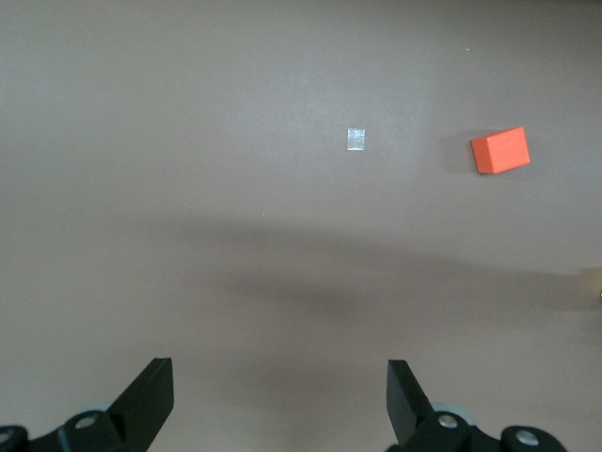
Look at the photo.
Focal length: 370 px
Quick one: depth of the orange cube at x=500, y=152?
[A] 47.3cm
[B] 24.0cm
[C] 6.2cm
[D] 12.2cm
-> [A]
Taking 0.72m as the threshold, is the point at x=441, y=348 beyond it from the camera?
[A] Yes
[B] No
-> [B]
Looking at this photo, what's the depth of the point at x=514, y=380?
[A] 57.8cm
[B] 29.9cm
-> [A]
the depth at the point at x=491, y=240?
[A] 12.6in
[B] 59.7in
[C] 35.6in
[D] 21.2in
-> [D]
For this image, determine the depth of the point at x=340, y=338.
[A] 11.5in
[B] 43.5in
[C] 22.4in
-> [C]
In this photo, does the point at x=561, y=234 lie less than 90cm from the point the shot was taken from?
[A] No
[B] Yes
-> [B]
